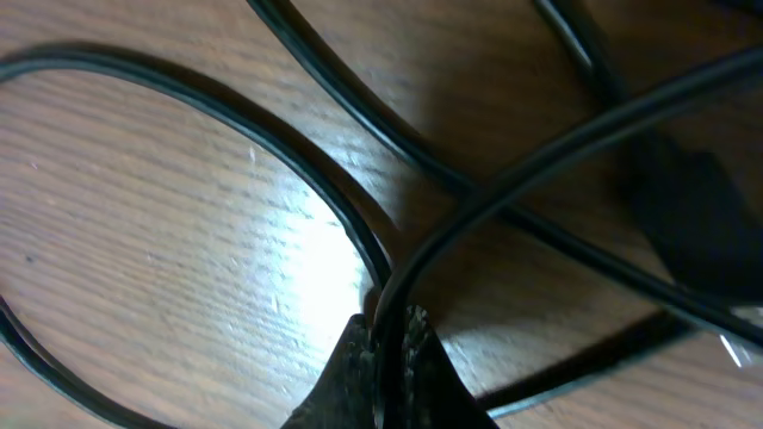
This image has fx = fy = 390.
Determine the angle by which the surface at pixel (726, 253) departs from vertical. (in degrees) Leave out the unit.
85
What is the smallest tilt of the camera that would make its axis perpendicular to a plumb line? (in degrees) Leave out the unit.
66
